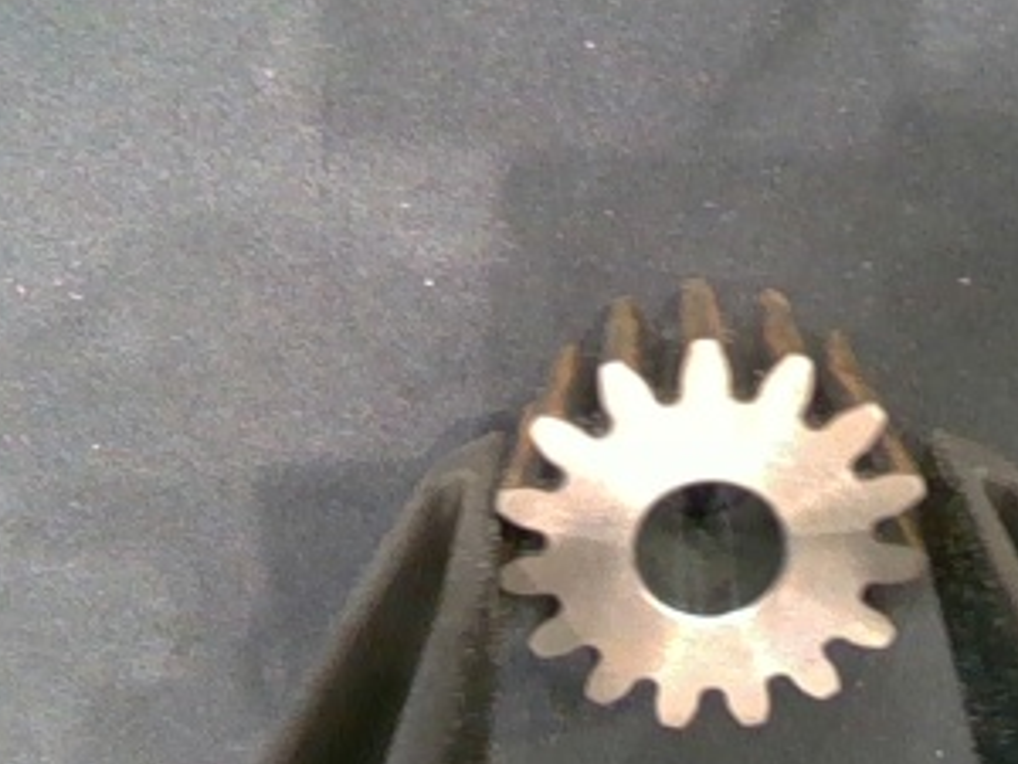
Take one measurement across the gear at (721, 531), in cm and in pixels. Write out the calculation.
True size: about 3.3 cm
Edge pixels: (534, 531), (873, 531)
Size in the image = 873 - 534 = 339 px
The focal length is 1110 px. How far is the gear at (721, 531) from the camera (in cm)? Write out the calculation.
Distance = focal length * true size / size in the image = 1110 * 3.3 / 339 = 10.8 cm
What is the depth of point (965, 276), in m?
0.120
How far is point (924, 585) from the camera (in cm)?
13.6
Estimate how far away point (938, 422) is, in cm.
12.7
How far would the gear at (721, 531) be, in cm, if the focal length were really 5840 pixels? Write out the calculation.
Distance = focal length * true size / size in the image = 5840 * 3.3 / 339 = 56.8 cm
